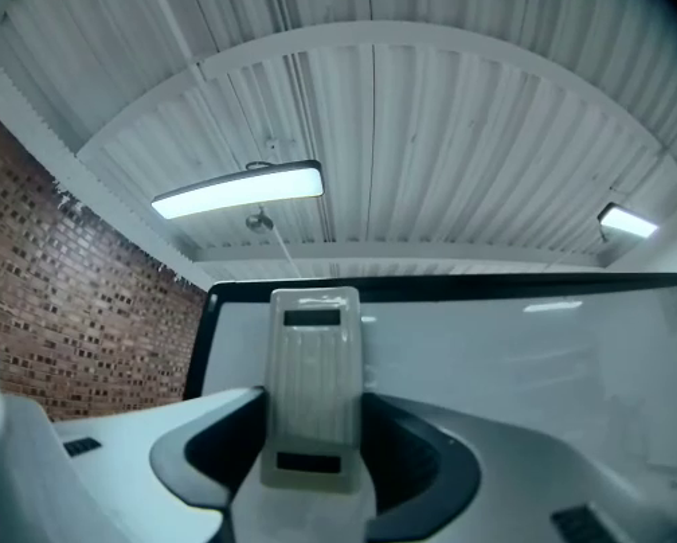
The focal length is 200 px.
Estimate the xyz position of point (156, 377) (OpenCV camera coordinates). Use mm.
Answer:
(-1850, 1081, 1429)

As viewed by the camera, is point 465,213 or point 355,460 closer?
point 355,460

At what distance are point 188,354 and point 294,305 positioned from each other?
108.14 inches

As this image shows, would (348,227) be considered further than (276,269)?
No

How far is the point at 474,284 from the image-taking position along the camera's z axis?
15.1 cm

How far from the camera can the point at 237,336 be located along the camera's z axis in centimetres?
15.4

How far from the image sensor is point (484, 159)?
1200mm

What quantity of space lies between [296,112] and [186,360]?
271.2cm

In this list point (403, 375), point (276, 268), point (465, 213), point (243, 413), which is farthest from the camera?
point (276, 268)

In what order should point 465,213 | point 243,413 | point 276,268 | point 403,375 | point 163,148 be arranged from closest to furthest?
1. point 243,413
2. point 403,375
3. point 163,148
4. point 465,213
5. point 276,268

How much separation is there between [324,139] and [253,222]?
2.383ft

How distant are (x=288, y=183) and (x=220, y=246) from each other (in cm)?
174.8

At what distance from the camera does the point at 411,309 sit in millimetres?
148

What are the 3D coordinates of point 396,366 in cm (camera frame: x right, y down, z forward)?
(4.1, 6.4, 13.0)

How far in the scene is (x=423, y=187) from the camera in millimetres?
1486

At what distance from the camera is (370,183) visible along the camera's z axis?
1.486 meters

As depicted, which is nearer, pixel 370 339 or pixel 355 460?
pixel 355 460

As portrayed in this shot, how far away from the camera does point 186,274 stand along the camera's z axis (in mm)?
2021

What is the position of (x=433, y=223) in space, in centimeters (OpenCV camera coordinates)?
(90.0, -45.3, 185.0)

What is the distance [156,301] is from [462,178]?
2974 mm

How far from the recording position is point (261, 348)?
149 millimetres

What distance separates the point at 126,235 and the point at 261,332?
2.157m

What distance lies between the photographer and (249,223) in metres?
1.320
